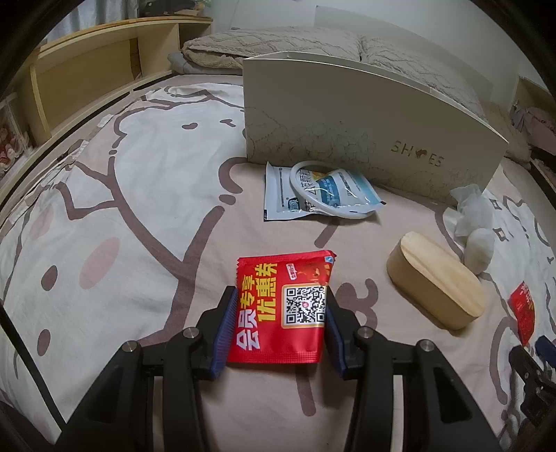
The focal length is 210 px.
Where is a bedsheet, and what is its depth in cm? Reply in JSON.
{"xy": [128, 240], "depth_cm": 13.6}
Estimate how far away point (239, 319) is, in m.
0.102
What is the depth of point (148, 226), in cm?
14.7
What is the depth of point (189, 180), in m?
0.187
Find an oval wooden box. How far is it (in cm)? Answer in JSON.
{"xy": [429, 275], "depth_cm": 10.7}
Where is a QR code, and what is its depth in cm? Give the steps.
Position in the image: (304, 303)
Edges: (282, 305), (325, 305)
Apparent size = 325 - 282 = 43 px
Physical size ≈ 2.1 cm
Distance from the camera = focal length × physical size / apparent size = 210 × 2.1 / 43 = 10.3 cm
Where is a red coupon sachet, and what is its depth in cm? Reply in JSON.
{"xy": [282, 289], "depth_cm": 10.6}
